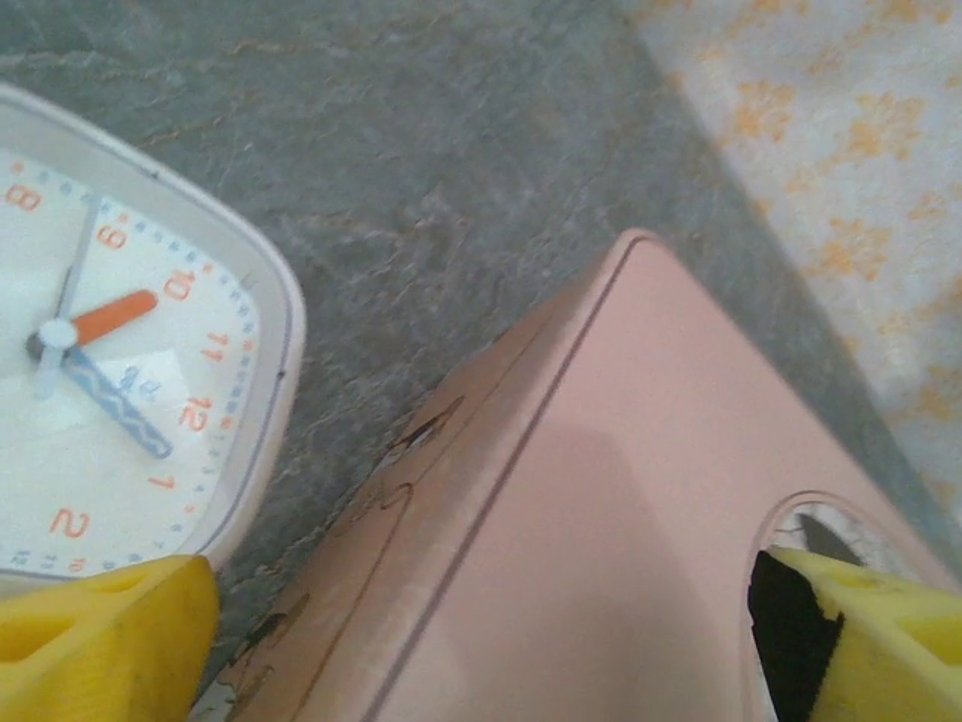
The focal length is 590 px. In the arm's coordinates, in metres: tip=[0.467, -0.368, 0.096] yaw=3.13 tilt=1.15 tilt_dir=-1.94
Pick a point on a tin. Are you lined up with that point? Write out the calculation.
Tin: pixel (602, 527)
Going straight down, the gripper lands at: (481, 581)
Gap right in the image: about 0.020 m
Gap up in the image: about 0.010 m
Image right, in the arm's axes = (cos(yaw), sin(yaw)) = (cos(3.13), sin(3.13)) = (-1.000, 0.012)
Image up, in the arm's axes = (-sin(yaw), cos(yaw)) = (-0.012, -1.000)
Move = gap right * image right + gap up * image up = 0.020 * (-1.000, 0.012) + 0.010 * (-0.012, -1.000) = (-0.020, -0.010) m
Goal = tip + move = (0.467, -0.368) + (-0.020, -0.010) = (0.447, -0.378) m
Length of the move = sqrt((-0.020)^2 + (-0.010)^2) = 0.022 m
Lined up (within 0.02 m)? 0.022 >= 0.02, so no
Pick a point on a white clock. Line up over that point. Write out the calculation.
White clock: pixel (105, 391)
Going straight down, the gripper lands at: (481, 581)
Gap right in the image: about -0.058 m
Gap up in the image: about 0.034 m
Image right, in the arm's axes = (cos(yaw), sin(yaw)) = (cos(3.13), sin(3.13)) = (-1.000, 0.012)
Image up, in the arm's axes = (-sin(yaw), cos(yaw)) = (-0.012, -1.000)
Move = gap right * image right + gap up * image up = -0.058 * (-1.000, 0.012) + 0.034 * (-0.012, -1.000) = (0.058, -0.035) m
Goal = tip + move = (0.467, -0.368) + (0.058, -0.035) = (0.525, -0.403) m
Length of the move = sqrt(0.058^2 + (-0.035)^2) = 0.068 m
Already lined up (within 0.02 m)? 0.068 >= 0.02, so no
